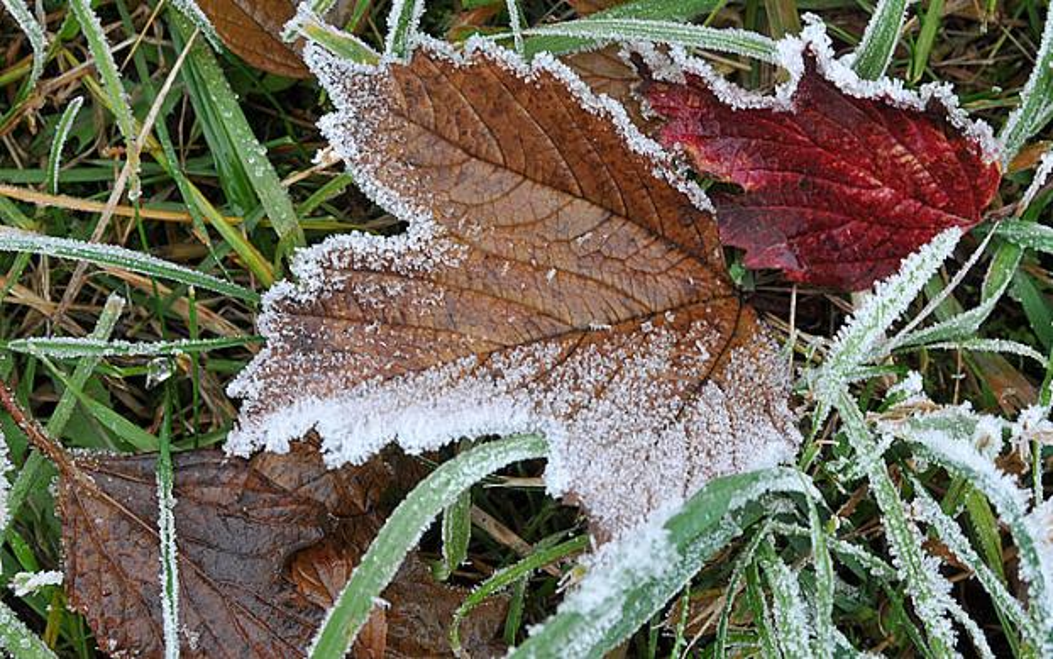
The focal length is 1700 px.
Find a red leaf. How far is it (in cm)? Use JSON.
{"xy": [830, 175], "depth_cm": 21.1}
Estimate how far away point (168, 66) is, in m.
0.24
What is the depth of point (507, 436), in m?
0.21
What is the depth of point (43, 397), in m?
0.23
